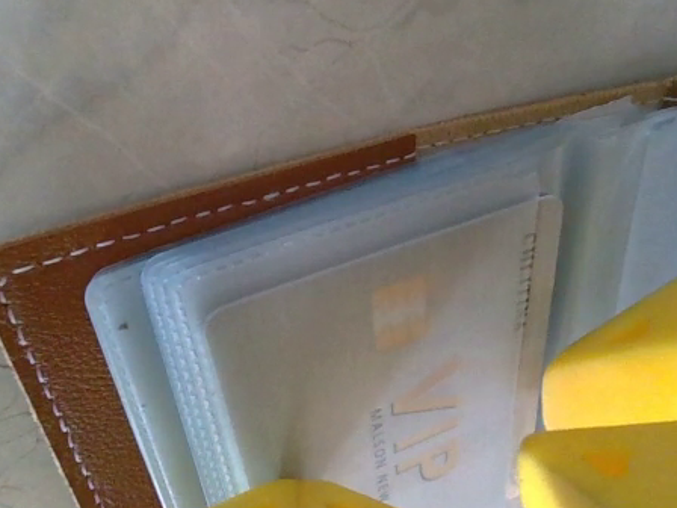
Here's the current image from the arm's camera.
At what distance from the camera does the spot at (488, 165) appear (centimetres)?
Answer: 8.4 cm
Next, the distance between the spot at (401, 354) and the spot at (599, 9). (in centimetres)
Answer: 5.8 cm
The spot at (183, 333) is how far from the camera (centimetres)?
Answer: 7.2 cm
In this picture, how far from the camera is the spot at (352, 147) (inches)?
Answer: 3.2 in
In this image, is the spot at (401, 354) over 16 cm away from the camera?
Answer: no
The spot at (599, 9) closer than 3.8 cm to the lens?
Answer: no
